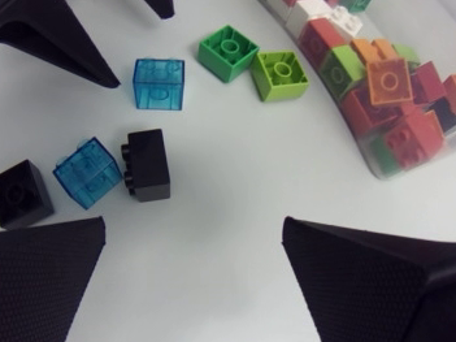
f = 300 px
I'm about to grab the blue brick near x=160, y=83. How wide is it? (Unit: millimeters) about 31 mm
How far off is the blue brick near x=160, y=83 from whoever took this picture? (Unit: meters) about 0.179 m
